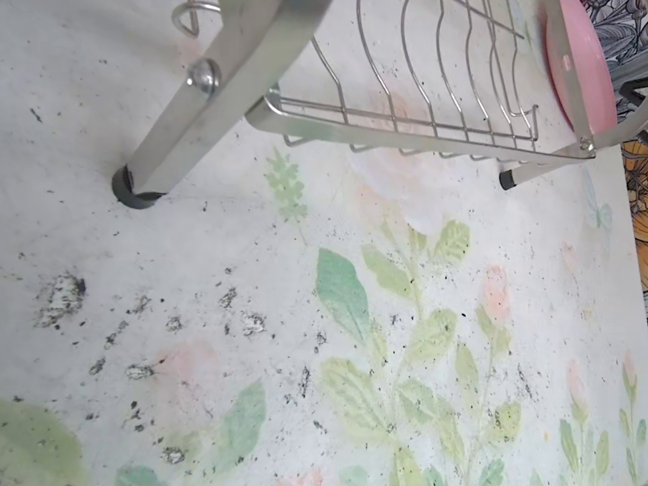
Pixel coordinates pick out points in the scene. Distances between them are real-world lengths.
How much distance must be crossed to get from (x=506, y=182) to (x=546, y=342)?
0.145 meters

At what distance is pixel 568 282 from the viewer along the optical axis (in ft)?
1.436

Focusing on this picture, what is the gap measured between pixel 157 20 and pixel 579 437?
44.5cm

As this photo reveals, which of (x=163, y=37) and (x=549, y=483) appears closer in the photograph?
(x=163, y=37)

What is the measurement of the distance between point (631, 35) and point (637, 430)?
0.607 m

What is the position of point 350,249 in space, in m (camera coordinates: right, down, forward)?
(0.017, 0.004, 0.254)

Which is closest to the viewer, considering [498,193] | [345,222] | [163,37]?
[163,37]

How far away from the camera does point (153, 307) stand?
0.615ft

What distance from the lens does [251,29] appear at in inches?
4.23

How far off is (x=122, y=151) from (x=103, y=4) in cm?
5.7

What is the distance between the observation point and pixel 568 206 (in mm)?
478

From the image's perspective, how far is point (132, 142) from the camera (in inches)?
7.74

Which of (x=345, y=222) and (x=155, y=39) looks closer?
(x=155, y=39)

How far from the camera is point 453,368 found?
0.289 meters

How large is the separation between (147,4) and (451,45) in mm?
250

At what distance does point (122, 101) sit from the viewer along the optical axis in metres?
0.198

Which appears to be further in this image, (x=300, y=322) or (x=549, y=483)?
(x=549, y=483)

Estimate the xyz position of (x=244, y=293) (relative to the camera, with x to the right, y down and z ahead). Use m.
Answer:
(-0.033, 0.022, 0.211)

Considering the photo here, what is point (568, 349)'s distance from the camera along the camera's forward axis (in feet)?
1.334

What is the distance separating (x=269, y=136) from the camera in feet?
0.780

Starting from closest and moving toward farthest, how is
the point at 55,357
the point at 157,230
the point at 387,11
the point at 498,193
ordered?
the point at 55,357 → the point at 157,230 → the point at 387,11 → the point at 498,193

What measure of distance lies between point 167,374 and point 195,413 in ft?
0.060

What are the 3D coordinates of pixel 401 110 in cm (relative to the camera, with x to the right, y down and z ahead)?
(5.7, -8.7, 31.2)
